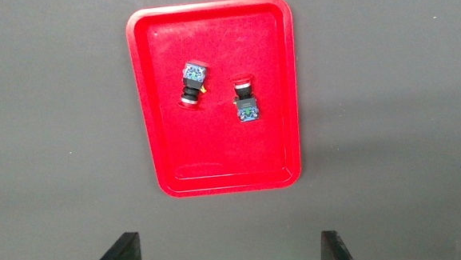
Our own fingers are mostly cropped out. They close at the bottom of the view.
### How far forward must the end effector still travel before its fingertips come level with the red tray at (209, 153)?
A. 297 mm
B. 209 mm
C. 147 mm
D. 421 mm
D. 421 mm

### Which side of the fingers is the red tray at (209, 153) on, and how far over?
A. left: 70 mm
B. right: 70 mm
A. left: 70 mm

